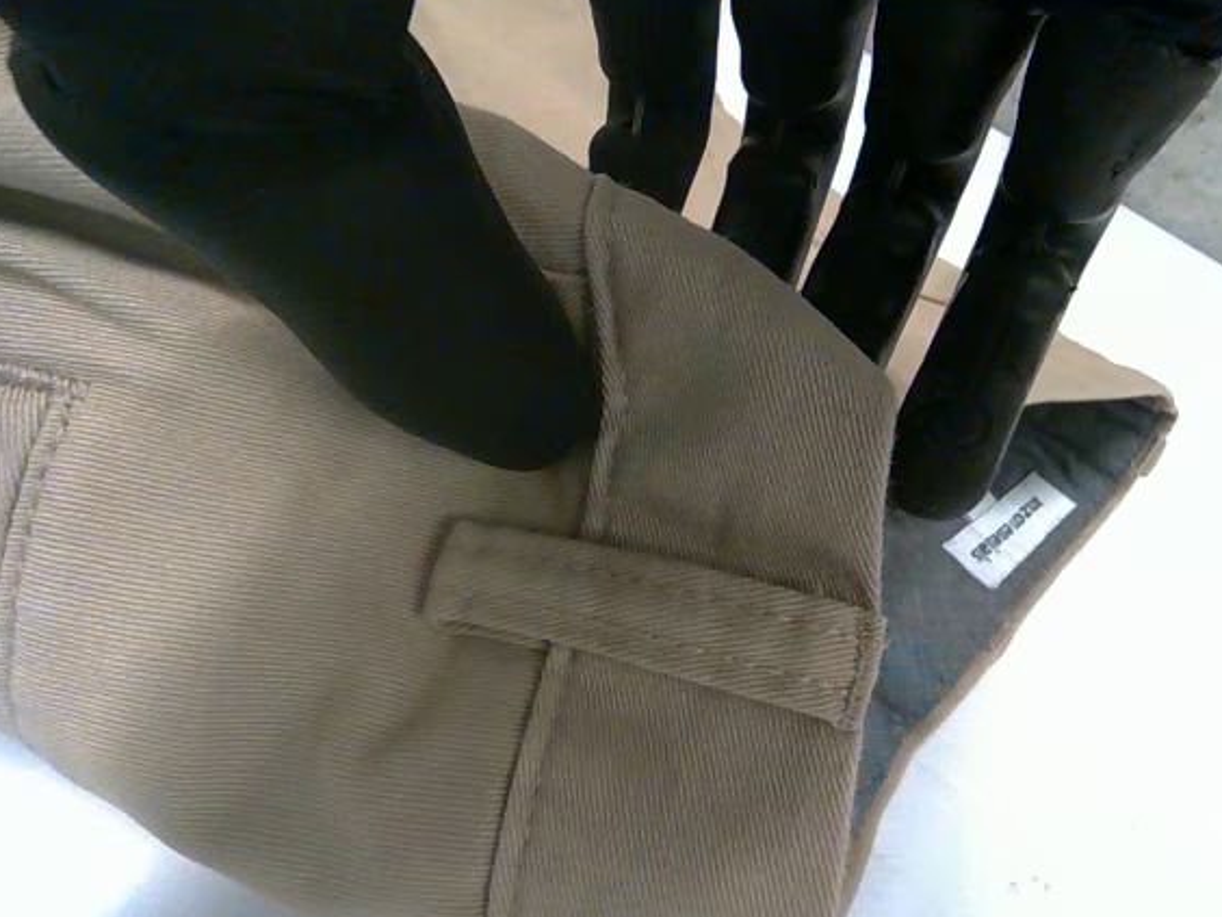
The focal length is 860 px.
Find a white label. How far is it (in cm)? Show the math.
Pixel: (1010, 532)
Endpoints: (992, 508), (1033, 549)
Size in pixels = sqrt((1033 - 992)**2 + (549 - 508)**2) = 58 px
Real size ~ 1.6 cm
Distance = focal length * real size / size in pixels = 860 * 1.6 / 58 = 23.7 cm
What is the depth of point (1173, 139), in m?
0.561
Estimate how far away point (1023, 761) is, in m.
0.189
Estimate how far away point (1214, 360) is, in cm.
42.3
